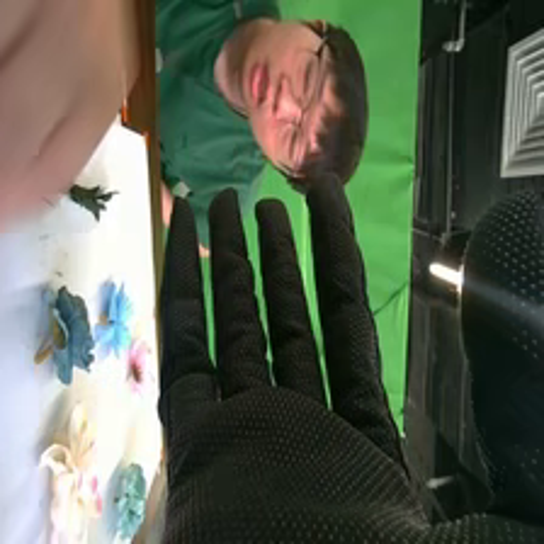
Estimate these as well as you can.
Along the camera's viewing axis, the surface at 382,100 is 1460 mm out.
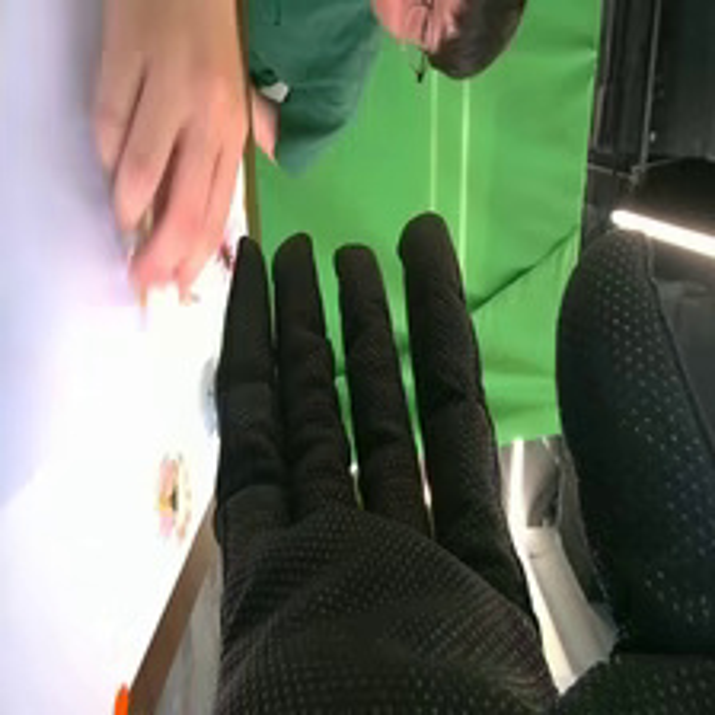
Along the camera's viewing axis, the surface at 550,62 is 1335 mm out.
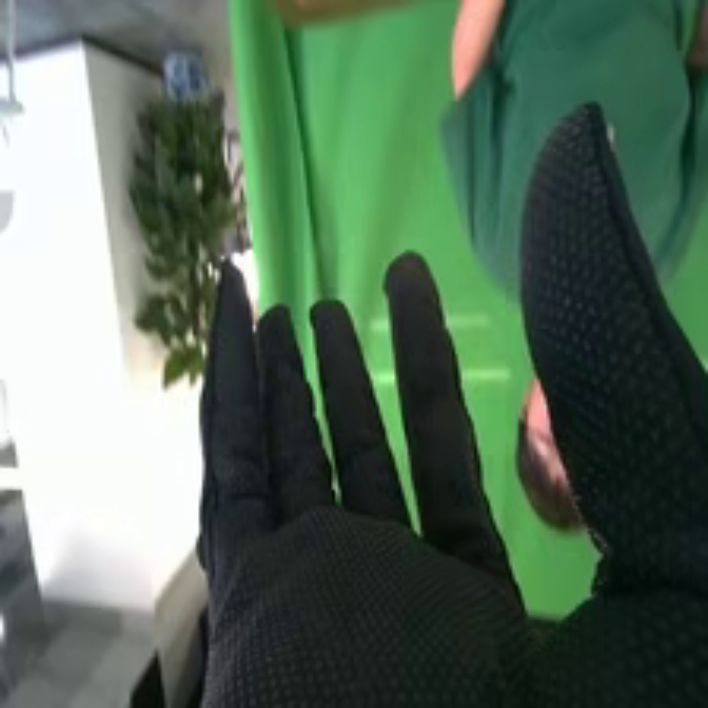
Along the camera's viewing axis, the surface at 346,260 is 1320 mm out.
